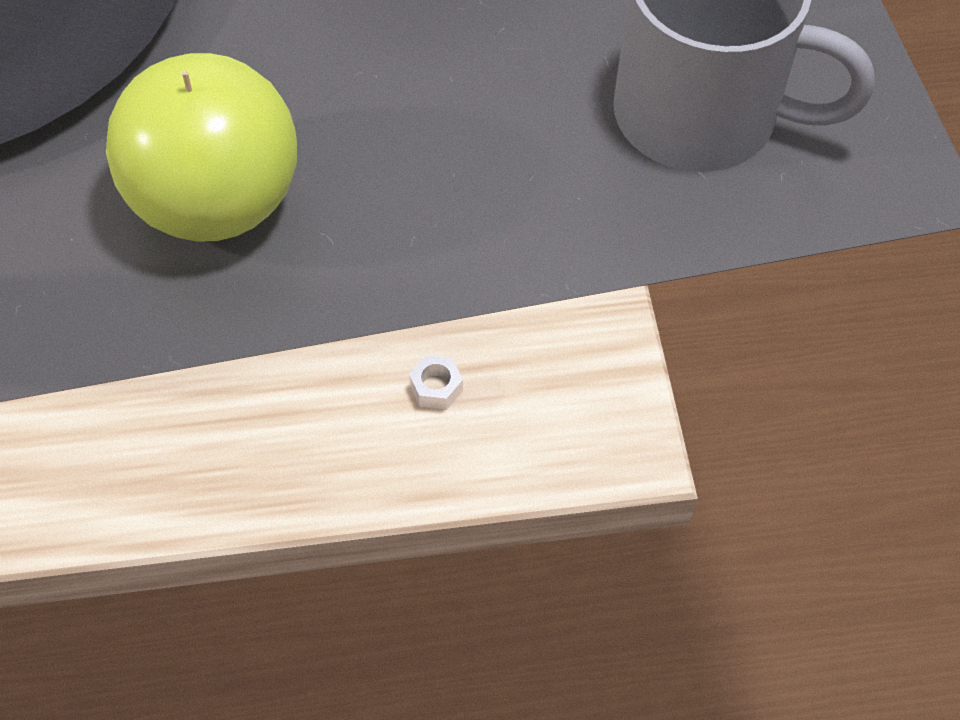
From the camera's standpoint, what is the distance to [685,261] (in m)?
0.63

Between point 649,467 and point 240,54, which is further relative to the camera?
point 240,54

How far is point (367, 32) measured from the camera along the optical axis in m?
0.69

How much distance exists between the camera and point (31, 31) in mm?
687

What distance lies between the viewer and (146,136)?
0.57 m

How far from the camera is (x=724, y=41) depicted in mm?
681

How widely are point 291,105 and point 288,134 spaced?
76 millimetres

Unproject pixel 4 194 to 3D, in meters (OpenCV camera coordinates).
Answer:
(-0.214, -0.074, 0.642)

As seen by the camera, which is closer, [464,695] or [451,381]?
[451,381]

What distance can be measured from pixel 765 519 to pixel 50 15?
105.5cm

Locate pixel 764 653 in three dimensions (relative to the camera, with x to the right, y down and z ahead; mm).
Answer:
(293, 302, 1470)

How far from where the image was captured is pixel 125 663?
4.773ft

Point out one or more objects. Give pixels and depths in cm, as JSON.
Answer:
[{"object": "mug", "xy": [722, 86], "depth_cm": 60.5}]

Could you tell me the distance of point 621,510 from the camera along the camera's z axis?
0.57 metres

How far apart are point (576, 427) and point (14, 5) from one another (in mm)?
350

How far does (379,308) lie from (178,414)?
9.6cm

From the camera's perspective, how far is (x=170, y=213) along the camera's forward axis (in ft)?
1.93

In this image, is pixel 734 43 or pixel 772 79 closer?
pixel 772 79
